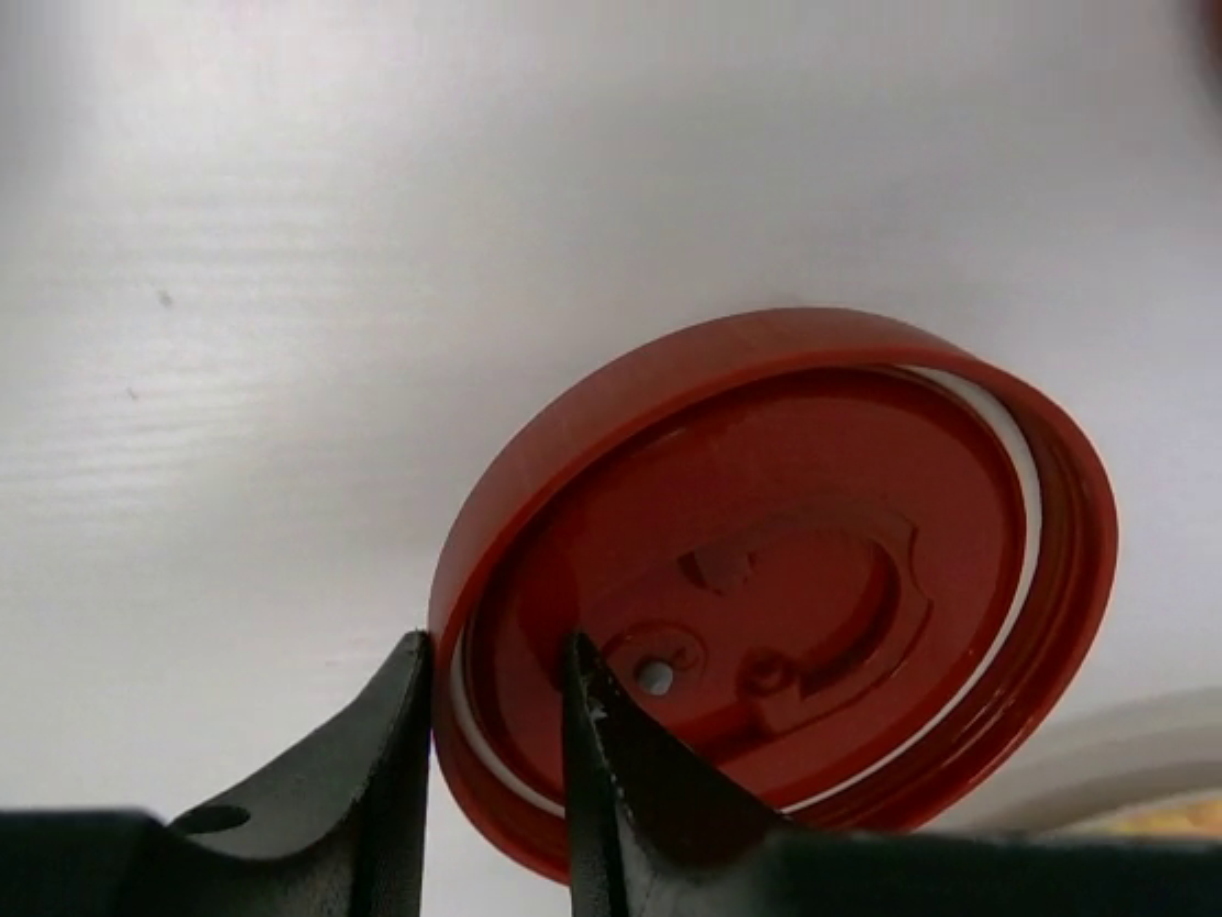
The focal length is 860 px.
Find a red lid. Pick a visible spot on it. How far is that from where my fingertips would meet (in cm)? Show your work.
Where the fingertips would meet: pixel (497, 652), depth ≈ 14.9 cm
Red lid: pixel (823, 533), depth ≈ 14.1 cm
Ahead = object depth - fingertip depth = 14.1 - 14.9 = -0.8 cm
Right of the fingertips ≈ 5.4 cm
Down from the fingertips ≈ -2.0 cm
Total distance = √(ahead² + right² + down²) = √((-0.8)² + 5.4² + (-2.0)²) = 5.8 cm
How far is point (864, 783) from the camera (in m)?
0.179
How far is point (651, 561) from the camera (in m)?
0.134
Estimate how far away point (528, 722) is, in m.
0.150
